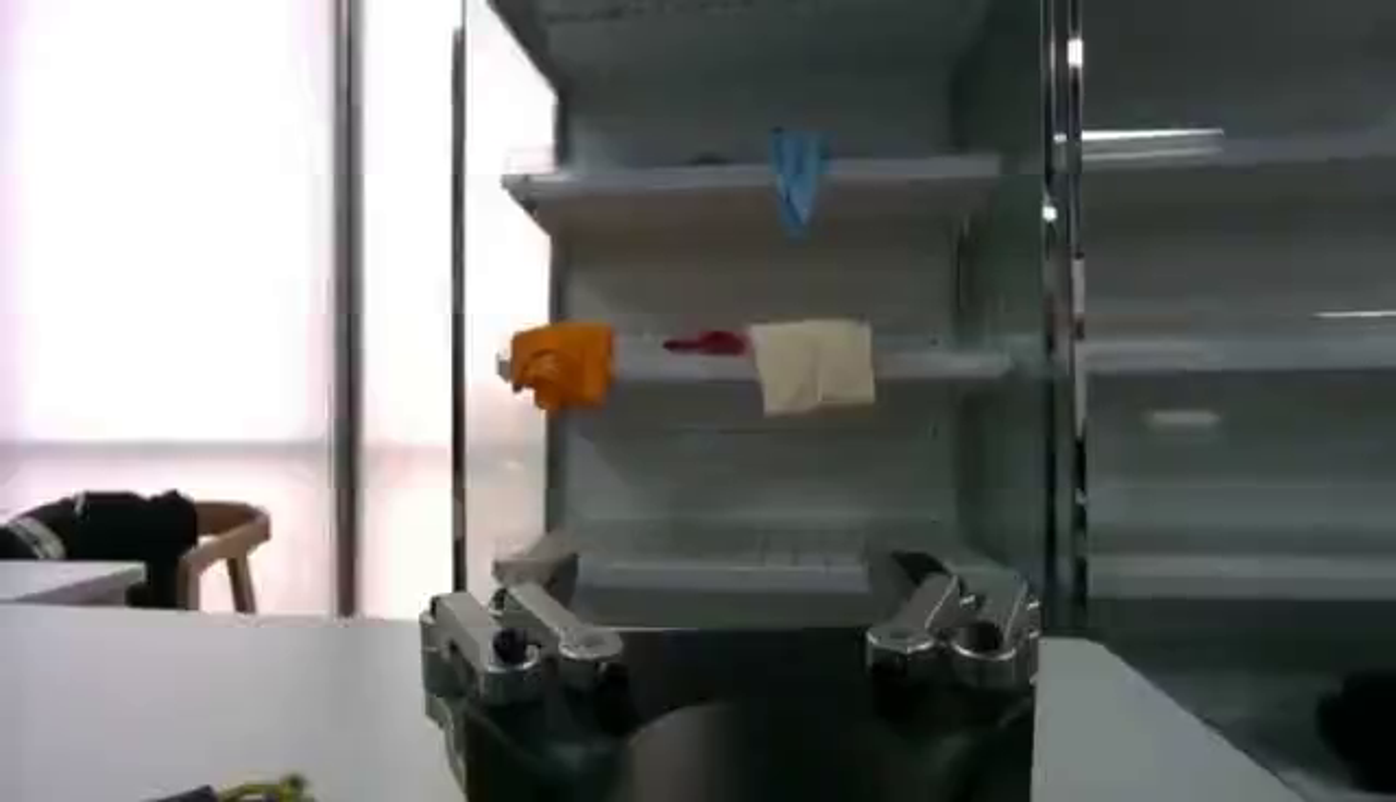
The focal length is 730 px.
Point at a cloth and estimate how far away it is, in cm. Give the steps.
Pixel: (812, 351)
Edges: (757, 371), (872, 359)
Span in the image = sqrt((872 - 757)**2 + (371 - 359)**2) = 116 px
Physical span ~ 19.3 cm
Distance = focal length * physical span / span in the image = 730 * 19.3 / 116 = 121.5 cm
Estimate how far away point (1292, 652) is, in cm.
139.4
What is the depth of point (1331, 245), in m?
1.418
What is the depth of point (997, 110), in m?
1.268
